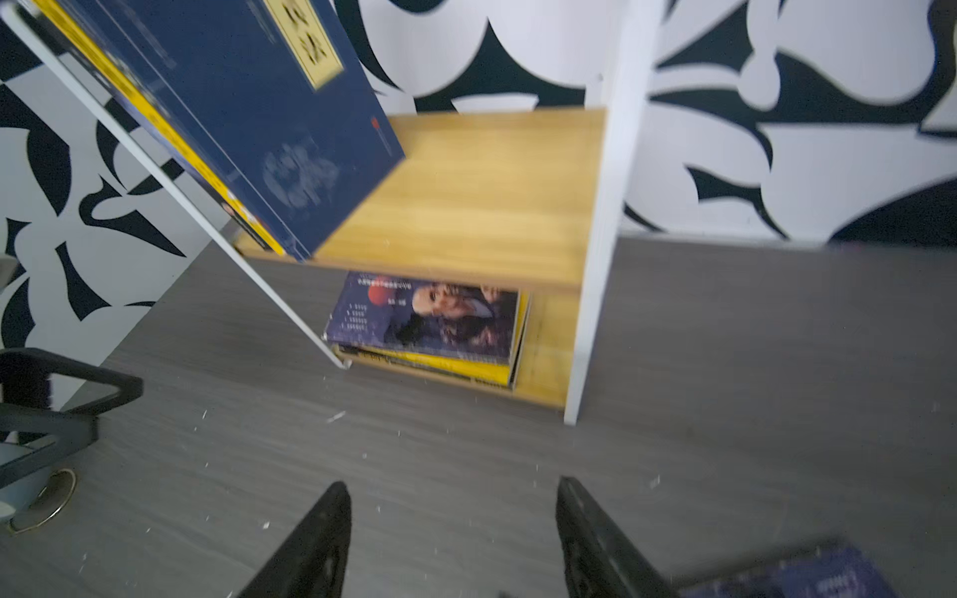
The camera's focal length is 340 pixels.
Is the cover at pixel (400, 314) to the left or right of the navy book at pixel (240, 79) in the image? right
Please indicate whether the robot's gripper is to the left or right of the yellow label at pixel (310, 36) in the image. right
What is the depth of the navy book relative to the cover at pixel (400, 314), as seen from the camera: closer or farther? closer
